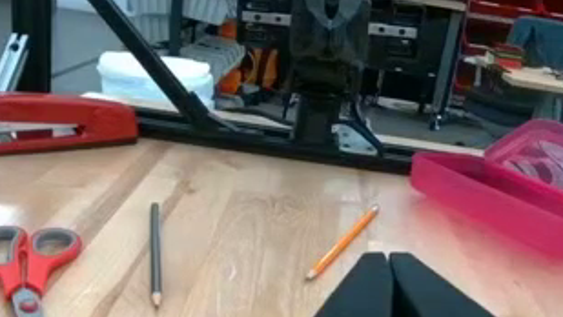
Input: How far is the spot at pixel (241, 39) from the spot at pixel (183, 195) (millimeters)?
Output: Approximately 168 mm.
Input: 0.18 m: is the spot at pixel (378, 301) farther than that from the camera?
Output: No.
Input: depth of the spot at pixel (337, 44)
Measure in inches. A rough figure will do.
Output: Approximately 21 in.
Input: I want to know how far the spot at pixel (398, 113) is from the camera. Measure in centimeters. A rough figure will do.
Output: Approximately 455 cm.
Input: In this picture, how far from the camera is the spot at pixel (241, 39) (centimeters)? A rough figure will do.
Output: Approximately 60 cm.
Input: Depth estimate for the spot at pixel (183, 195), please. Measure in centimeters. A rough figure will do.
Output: Approximately 60 cm.
